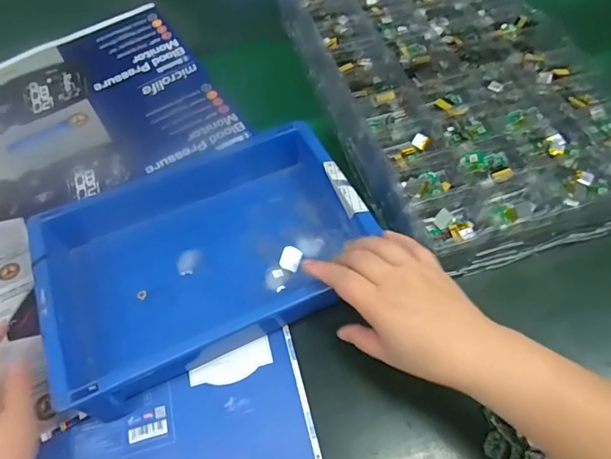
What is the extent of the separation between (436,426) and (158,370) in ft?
0.835

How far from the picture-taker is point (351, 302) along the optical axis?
362mm

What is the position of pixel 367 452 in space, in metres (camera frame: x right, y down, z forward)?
(0.052, 0.189, 0.389)

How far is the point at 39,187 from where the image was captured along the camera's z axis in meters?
0.578

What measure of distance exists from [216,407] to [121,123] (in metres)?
0.417

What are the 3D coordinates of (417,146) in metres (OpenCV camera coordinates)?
(0.127, -0.094, 0.519)

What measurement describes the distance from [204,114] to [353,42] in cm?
22.9

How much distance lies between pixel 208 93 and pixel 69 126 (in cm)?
19.6

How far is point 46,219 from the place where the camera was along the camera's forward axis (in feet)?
1.488

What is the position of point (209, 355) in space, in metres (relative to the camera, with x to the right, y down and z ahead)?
(-0.091, 0.120, 0.435)

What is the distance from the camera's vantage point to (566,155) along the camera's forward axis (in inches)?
19.13

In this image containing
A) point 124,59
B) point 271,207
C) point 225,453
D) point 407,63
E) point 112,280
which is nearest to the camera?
point 225,453

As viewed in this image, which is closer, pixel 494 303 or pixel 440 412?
pixel 440 412

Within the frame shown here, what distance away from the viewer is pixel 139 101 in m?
0.653

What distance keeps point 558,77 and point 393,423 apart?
463mm

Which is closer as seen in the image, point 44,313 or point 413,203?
point 44,313

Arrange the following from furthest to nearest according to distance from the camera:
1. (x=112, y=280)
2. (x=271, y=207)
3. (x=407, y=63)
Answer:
(x=407, y=63)
(x=271, y=207)
(x=112, y=280)

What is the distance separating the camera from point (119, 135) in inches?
24.52

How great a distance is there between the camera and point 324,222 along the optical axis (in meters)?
0.494

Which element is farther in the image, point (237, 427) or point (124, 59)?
point (124, 59)

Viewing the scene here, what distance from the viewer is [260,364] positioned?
42.7 cm

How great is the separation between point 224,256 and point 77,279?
144 mm

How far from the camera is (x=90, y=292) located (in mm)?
449
